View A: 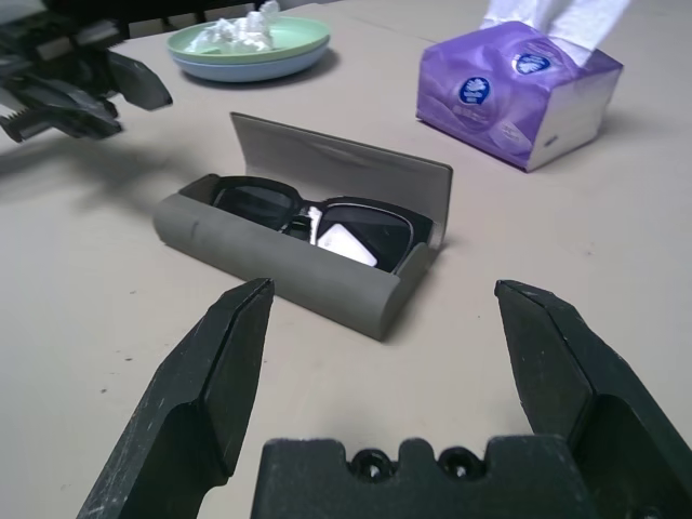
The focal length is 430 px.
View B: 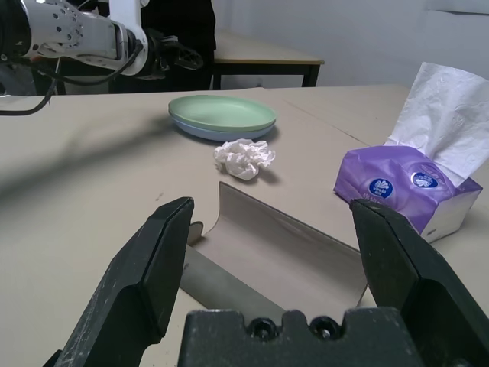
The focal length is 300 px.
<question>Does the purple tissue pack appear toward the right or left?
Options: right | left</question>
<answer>right</answer>
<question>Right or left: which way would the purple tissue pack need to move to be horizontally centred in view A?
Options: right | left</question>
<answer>left</answer>
